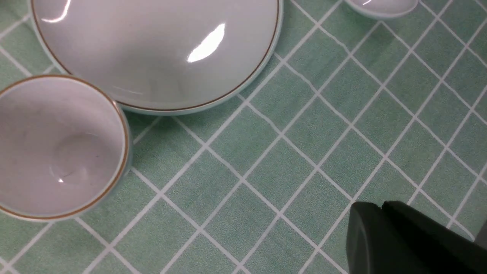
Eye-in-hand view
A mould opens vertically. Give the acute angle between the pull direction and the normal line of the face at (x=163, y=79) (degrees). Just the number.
6
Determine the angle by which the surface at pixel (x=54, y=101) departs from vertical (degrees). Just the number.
9
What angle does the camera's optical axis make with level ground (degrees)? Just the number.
74
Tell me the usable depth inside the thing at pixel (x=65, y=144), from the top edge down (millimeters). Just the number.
71
